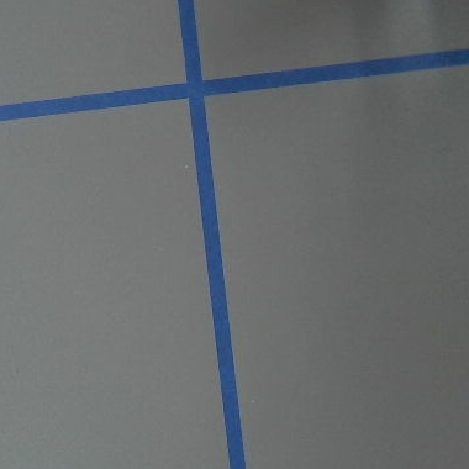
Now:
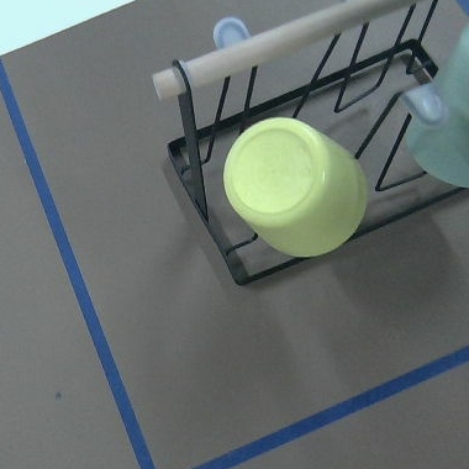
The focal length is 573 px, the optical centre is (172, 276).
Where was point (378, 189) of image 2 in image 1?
out of view
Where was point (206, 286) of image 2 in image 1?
out of view
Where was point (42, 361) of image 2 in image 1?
out of view
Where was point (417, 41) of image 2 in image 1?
out of view
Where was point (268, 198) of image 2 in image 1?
out of view
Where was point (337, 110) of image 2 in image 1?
out of view
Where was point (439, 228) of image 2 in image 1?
out of view
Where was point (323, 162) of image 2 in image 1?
out of view
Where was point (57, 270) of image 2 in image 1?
out of view
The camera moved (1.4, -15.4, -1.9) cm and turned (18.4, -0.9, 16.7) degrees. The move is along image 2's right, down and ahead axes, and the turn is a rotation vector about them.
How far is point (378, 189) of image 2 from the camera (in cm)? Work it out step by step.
Match in image 1: out of view, so can't triangulate
Estimated depth ≈ 45.3 cm
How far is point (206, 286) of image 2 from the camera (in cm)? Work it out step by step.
Match in image 1: out of view, so can't triangulate
Estimated depth ≈ 44.9 cm
